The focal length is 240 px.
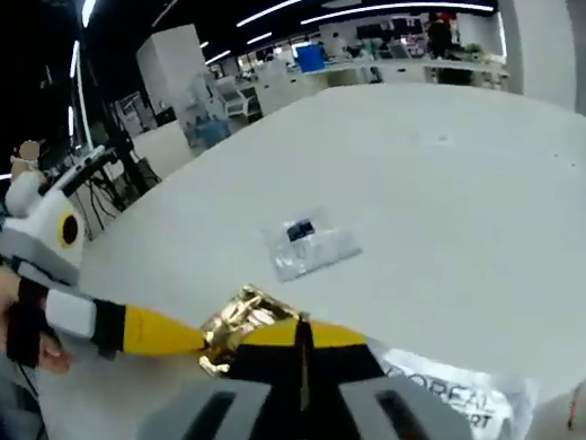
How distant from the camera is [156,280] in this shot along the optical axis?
7.73 inches

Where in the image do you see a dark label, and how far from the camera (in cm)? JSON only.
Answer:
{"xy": [300, 230], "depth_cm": 20.0}

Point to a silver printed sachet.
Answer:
(455, 399)

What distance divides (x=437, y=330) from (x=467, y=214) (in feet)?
0.352

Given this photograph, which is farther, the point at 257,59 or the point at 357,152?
the point at 257,59

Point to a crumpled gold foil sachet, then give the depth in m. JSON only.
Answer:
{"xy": [240, 326], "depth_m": 0.135}

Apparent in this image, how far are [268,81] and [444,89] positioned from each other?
250.0 cm

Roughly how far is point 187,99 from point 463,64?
13.722ft

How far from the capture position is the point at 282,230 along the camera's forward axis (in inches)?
8.15

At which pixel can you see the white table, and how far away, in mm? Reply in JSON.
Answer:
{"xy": [465, 183], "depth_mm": 187}

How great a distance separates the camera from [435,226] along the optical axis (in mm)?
159

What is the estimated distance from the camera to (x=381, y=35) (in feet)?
10.837

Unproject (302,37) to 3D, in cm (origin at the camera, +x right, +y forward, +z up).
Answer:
(15.5, 415.2, 407.9)

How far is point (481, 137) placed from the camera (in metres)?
0.251

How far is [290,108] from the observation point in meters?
0.644

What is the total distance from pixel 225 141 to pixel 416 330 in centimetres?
53.6

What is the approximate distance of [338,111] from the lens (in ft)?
1.622

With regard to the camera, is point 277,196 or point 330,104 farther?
point 330,104

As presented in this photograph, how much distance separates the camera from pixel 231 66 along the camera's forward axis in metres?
4.523

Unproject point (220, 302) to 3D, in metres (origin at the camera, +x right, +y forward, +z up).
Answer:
(-0.053, 0.159, -0.060)

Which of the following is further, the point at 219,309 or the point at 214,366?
the point at 219,309
